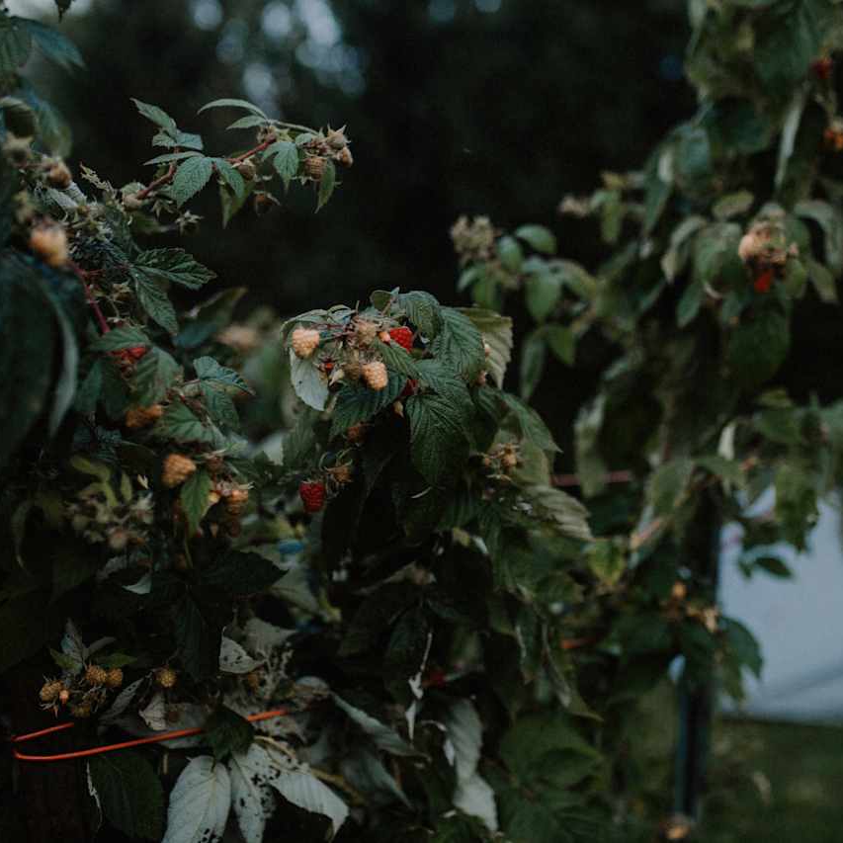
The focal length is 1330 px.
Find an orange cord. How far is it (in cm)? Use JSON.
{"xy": [121, 744], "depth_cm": 102.8}
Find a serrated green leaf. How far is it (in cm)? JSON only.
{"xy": [437, 437], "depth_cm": 99.3}
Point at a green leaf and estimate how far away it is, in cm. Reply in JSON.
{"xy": [4, 345], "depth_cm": 81.1}
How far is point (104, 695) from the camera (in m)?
1.010
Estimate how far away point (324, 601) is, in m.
1.209
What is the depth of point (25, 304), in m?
0.824
